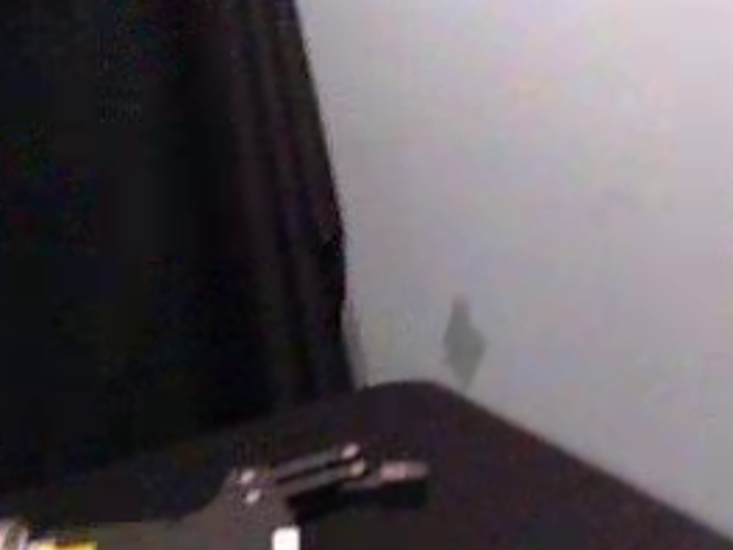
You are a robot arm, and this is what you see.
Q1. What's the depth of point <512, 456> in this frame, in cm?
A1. Estimated at 74.6cm.

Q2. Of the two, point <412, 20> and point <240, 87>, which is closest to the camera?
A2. It's point <412, 20>.

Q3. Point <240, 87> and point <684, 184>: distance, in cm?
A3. The distance is about 50.6cm.

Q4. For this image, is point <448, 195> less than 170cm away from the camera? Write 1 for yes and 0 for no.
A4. 1

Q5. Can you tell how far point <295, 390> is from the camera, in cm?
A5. That's 105.2cm.

